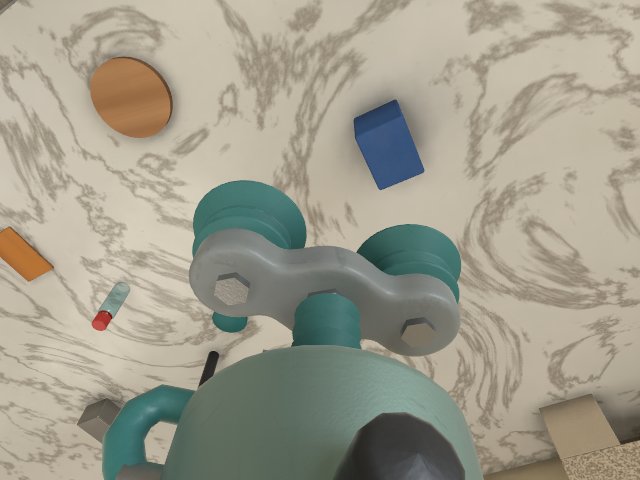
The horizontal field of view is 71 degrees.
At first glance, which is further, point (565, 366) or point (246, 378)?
point (565, 366)

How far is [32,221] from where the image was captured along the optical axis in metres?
0.69

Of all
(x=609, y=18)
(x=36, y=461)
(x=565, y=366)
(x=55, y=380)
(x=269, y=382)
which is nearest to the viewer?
(x=269, y=382)

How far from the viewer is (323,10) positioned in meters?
0.52

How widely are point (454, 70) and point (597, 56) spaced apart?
0.544 feet

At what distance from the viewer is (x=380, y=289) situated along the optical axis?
11.0 centimetres

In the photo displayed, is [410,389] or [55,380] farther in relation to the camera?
[55,380]

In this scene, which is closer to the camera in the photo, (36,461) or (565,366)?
(565,366)

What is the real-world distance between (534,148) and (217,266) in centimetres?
59.3

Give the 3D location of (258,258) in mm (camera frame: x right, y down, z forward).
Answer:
(-14, 4, 106)

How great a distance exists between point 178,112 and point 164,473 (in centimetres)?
58.3

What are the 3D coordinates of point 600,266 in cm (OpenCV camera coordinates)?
(43.3, 4.1, 69.6)

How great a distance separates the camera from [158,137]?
1.990 ft

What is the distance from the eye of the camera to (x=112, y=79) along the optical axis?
55.7 centimetres

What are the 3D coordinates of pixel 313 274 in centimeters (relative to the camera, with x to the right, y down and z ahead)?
(-0.2, 0.8, 10.7)

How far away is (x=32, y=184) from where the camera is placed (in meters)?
0.65

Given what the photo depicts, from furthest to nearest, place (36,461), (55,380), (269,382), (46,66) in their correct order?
(36,461)
(55,380)
(46,66)
(269,382)

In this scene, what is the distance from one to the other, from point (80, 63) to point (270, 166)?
264 millimetres

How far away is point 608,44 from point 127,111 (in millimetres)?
589

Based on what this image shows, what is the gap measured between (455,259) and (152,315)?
743 mm

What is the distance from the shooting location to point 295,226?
0.416 feet

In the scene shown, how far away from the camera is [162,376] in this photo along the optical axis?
0.87m

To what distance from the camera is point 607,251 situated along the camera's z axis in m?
0.68
